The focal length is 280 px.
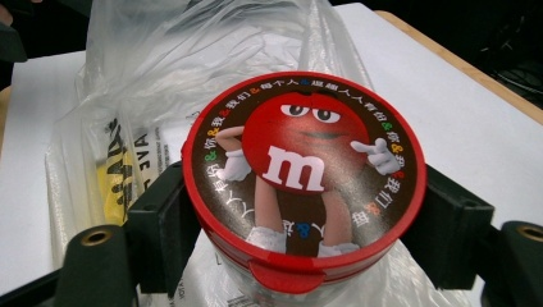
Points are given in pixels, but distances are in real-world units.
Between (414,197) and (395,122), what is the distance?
0.080ft

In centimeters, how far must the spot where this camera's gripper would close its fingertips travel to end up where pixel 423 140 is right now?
22.2

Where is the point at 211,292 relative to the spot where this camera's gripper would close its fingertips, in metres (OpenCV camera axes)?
(-0.047, 0.081, 0.067)

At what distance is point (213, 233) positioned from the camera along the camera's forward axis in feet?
0.217

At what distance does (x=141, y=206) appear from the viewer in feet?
0.220

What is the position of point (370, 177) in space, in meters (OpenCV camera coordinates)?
(0.026, 0.006, 0.073)

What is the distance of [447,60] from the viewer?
0.402m

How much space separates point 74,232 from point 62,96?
21.2 centimetres

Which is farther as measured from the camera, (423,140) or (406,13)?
(406,13)

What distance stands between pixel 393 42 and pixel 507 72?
5.298 ft

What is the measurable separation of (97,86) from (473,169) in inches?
13.20

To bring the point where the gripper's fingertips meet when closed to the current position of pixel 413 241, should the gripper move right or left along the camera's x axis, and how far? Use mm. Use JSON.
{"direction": "right", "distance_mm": 34}

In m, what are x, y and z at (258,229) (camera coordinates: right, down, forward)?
(-0.003, 0.017, 0.065)

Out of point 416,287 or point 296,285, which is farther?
point 416,287

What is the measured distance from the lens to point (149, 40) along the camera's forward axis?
218mm

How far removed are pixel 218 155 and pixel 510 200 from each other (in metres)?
0.277

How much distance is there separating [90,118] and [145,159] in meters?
0.054

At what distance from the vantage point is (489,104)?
0.317 meters

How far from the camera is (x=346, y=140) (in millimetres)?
79

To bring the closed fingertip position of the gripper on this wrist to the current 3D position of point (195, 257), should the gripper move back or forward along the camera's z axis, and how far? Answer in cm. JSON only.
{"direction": "forward", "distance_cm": 8.0}

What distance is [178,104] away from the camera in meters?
0.270

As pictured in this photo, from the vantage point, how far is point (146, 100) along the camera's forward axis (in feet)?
0.816

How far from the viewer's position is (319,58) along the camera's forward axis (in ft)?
0.522

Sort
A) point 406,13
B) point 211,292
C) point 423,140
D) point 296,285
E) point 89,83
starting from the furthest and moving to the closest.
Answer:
point 406,13
point 423,140
point 89,83
point 211,292
point 296,285

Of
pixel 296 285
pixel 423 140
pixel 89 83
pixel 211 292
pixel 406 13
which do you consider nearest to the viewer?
pixel 296 285

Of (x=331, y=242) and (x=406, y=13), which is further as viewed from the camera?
(x=406, y=13)

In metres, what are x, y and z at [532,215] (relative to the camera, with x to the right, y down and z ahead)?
(0.218, 0.051, 0.230)
